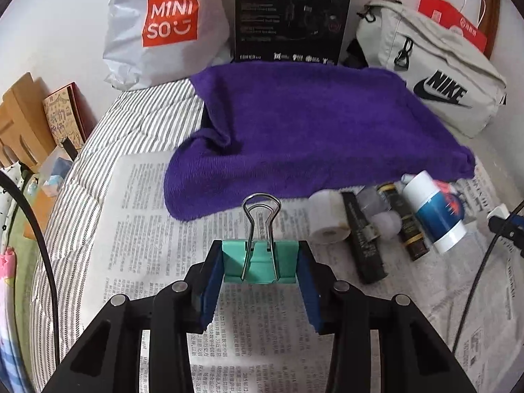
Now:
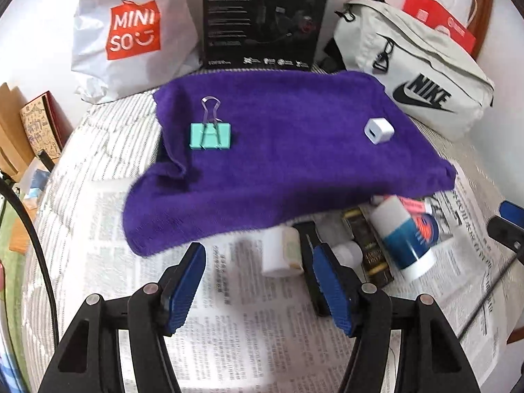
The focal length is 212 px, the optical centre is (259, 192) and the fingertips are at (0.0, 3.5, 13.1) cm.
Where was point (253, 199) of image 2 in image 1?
[295, 169]
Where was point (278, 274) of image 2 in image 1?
[325, 239]
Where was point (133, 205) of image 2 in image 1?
[177, 166]
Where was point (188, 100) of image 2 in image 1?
[227, 84]
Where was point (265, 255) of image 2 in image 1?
[312, 219]
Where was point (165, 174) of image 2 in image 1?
[212, 139]
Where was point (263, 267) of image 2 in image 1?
[310, 229]
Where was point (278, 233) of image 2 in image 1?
[324, 196]
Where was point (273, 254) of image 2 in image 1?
[320, 215]
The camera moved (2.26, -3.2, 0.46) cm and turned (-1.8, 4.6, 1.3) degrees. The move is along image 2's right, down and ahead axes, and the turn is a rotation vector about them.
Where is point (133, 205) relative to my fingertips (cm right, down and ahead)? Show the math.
Match in image 1: (177, 166)
Lens distortion: large, but it mostly cancels out here
Without the rotation = (177, 166) rotated by (1.8, -4.6, -1.3) degrees = (156, 160)
Disparity in y = 160 - 205 = -45 px
Pixels from centre = 160 - 192 = -32 px
Depth = (focal length × move down - pixels from centre × move ahead) / disparity = (212 × (-3.2) - (-32) × 0.46) / (-45) = (-678.4 - (-14.72)) / (-45) = -663.68 / (-45) = 14.7 cm
Right of the camera ≈ -10.1 cm
Down from the camera ≈ 1.1 cm
From the fingertips = (right, down, depth) - fingertips = (-10.1, 1.1, 14.7) - (0.0, 3.5, 13.1) = (-10.1, -2.4, 1.6) cm
Between the fingers? no
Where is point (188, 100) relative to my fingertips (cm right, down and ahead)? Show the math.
Match in image 1: (227, 84)
Lens distortion: too large to triangulate
Depth ≈ 24.8 cm
Right of the camera ≈ -9.3 cm
Down from the camera ≈ -12.0 cm
From the fingertips = (right, down, depth) - fingertips = (-9.3, -12.0, 24.8) - (0.0, 3.5, 13.1) = (-9.3, -15.5, 11.7) cm
Between the fingers? no
